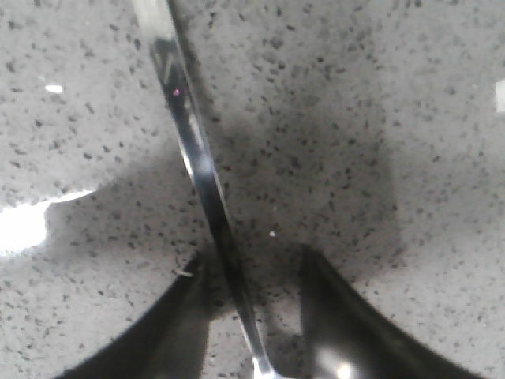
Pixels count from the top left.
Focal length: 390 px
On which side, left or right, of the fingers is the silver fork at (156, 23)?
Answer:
Left.
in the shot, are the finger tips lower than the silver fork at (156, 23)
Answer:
Yes.
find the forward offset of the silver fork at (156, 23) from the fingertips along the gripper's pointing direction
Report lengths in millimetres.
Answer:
13 millimetres.
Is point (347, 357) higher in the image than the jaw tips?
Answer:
No.
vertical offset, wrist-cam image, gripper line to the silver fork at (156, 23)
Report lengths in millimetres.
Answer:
Up 73 millimetres.
